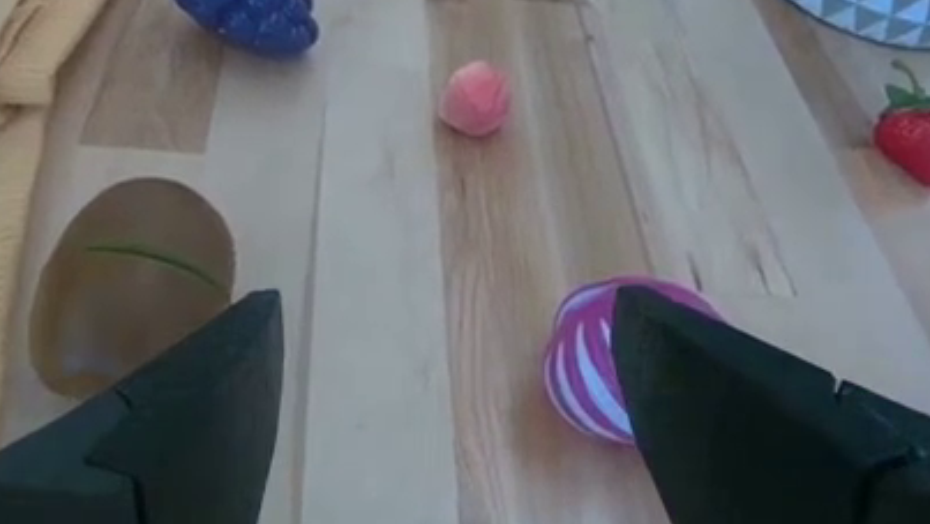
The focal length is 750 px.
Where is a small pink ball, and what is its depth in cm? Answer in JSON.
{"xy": [476, 93], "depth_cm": 28.7}
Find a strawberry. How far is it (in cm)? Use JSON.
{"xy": [921, 121], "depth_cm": 30.5}
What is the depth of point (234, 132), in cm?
28.8
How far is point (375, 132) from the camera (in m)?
0.30
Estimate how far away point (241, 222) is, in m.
0.26
